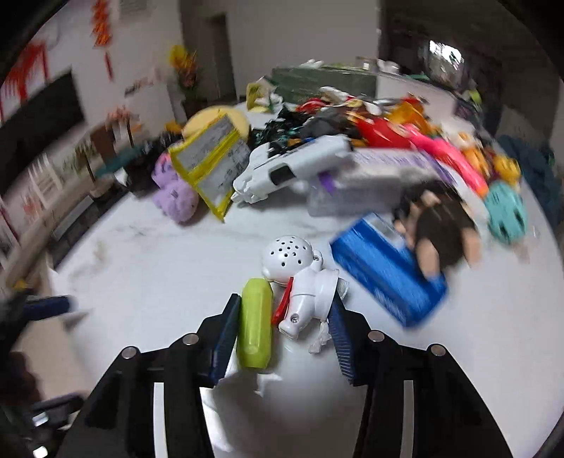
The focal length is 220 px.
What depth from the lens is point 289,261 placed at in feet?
0.395

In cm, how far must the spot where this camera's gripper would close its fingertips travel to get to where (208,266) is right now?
6.9

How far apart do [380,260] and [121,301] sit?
0.655 feet

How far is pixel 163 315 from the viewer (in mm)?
133

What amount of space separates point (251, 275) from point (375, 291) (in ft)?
0.282

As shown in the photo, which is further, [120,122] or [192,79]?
[192,79]

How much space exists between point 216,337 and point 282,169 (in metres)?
0.123

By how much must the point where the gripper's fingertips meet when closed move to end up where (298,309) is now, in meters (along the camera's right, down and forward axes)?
(0.006, -0.004, -0.025)

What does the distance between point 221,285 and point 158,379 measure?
91 mm

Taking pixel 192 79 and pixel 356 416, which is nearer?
pixel 356 416

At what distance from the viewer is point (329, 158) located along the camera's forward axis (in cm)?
14.1

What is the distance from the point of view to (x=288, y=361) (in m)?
0.113

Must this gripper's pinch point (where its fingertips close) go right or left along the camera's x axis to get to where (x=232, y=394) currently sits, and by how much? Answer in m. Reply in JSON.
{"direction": "left", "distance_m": 0.031}

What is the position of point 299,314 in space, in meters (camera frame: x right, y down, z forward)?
(0.007, 0.035, 0.104)

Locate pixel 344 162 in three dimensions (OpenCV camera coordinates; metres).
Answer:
(0.044, -0.060, 0.146)

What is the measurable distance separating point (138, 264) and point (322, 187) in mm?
172

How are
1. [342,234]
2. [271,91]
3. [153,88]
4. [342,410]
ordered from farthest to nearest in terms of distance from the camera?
[153,88] → [271,91] → [342,234] → [342,410]

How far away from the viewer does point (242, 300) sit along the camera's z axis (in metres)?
0.116

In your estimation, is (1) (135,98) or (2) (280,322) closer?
(2) (280,322)

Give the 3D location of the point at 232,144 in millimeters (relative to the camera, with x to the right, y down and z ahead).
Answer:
(-51, -100, 195)

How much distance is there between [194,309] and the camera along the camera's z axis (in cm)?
13.7

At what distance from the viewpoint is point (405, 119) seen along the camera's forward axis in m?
0.226

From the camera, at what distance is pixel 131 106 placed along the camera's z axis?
5.188ft

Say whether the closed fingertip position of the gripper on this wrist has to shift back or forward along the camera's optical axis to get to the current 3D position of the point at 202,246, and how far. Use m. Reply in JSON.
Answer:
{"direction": "forward", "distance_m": 0.044}

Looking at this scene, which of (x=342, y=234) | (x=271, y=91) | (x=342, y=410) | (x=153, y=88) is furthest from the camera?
(x=153, y=88)

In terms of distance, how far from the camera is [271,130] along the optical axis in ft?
0.877

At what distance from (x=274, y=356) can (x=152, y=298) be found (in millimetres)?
103
